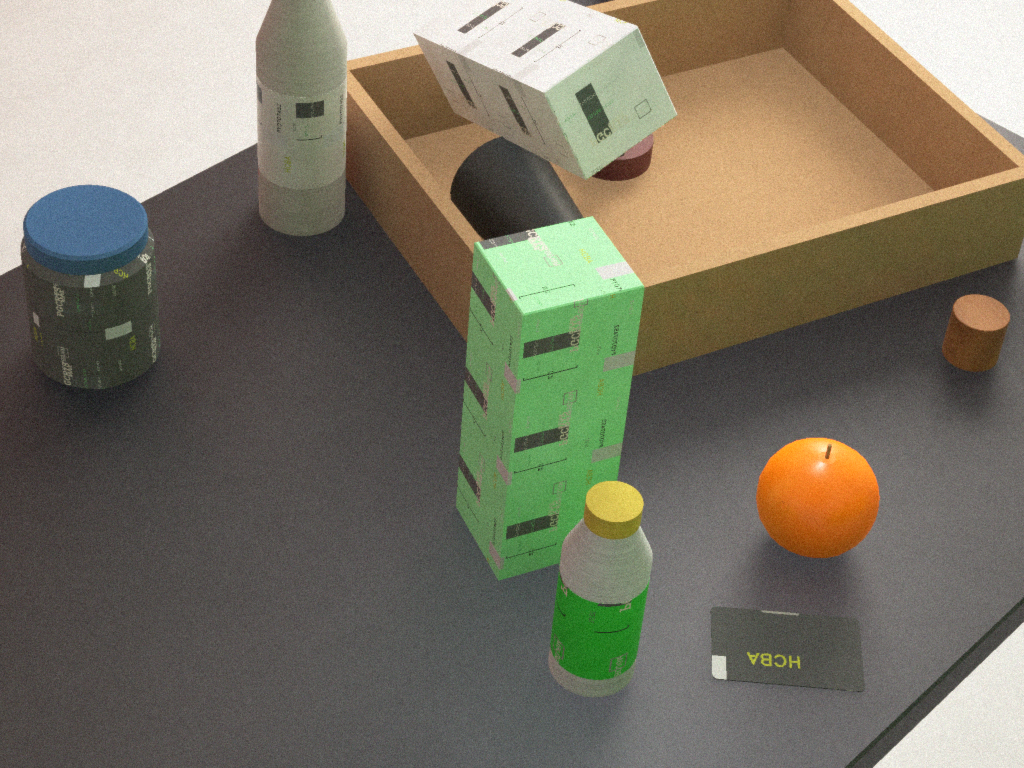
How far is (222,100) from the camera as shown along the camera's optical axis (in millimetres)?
2669

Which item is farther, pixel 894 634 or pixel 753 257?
pixel 753 257

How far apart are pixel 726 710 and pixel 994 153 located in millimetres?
498

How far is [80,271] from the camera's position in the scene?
1220mm

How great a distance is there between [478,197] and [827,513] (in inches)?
13.59

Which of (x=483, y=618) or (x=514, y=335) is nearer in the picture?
(x=514, y=335)

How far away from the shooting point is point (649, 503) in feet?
4.088

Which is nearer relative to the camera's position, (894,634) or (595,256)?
(595,256)

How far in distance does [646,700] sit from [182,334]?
0.407m

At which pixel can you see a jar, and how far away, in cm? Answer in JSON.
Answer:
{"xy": [90, 286], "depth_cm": 122.5}

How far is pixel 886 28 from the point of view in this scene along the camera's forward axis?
2907 mm

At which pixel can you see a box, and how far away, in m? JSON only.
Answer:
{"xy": [548, 78], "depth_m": 1.268}

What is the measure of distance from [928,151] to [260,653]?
0.650m

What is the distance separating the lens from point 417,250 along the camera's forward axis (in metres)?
1.380

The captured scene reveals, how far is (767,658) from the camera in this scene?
3.806ft

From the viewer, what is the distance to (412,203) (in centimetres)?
136.5

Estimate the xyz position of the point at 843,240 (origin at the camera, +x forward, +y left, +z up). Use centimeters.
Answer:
(134.5, -21.7, 9.4)

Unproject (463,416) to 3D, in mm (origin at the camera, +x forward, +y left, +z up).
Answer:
(1180, 28, -19)

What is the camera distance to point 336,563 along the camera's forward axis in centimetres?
119.3
